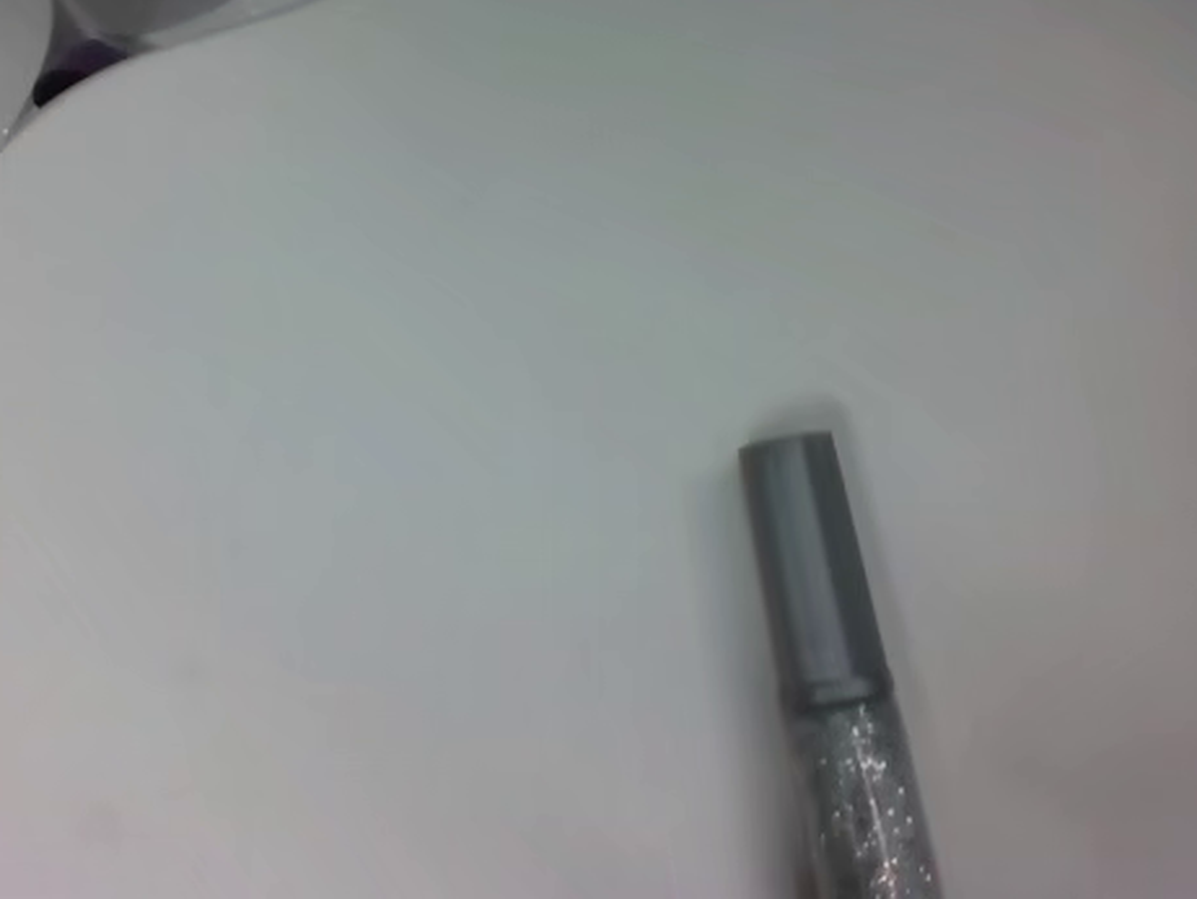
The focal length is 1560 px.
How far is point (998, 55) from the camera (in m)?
0.22
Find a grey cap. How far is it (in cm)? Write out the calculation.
Position in the image: (825, 633)
Endpoints: (782, 440), (841, 703)
Size in pixels = sqrt((841 - 782)^2 + (703 - 440)^2) = 270 px
True size: about 3.3 cm
Distance = focal length * true size / size in pixels = 1560 * 3.3 / 270 = 19.1 cm
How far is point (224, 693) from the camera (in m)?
0.20
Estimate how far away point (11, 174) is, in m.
0.21
